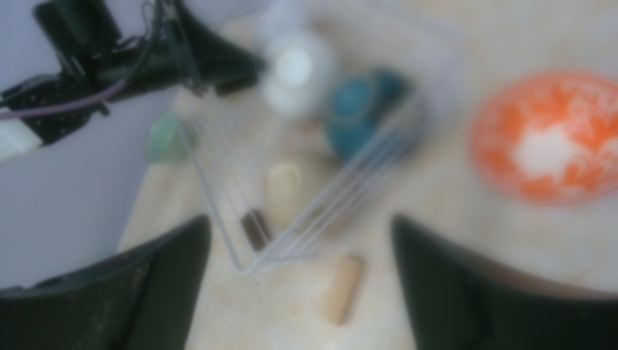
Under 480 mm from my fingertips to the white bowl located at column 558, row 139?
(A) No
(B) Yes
B
